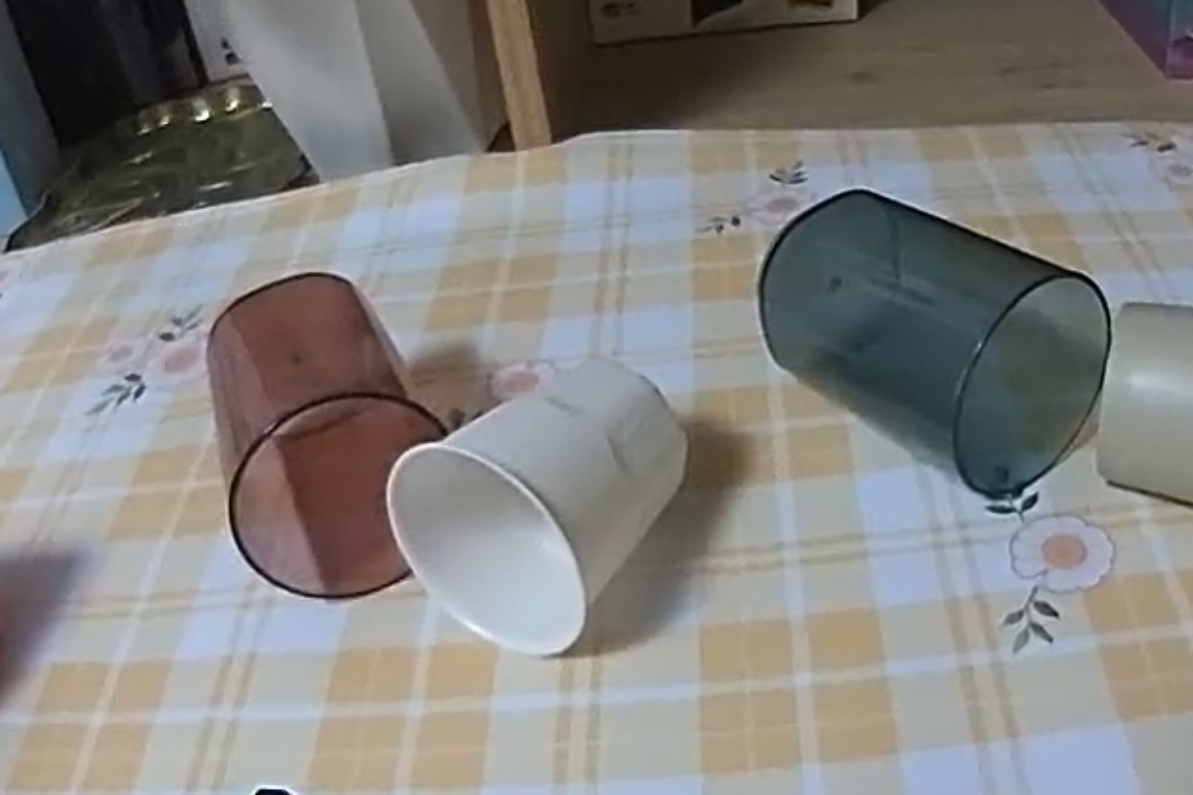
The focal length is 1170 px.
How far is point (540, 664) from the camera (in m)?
0.311
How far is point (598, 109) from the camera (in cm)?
62.6
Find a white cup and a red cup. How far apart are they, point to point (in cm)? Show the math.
White cup: at (513, 549), depth ≈ 31.9 cm
Red cup: at (305, 380), depth ≈ 30.4 cm
Offset across the image ≈ 7.4 cm
Depth offset = 31.9 - 30.4 = 1.5 cm
Total distance = √(offset across the image² + depth offset²) = √(7.4² + 1.5²) = 7.6 cm
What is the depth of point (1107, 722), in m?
0.279
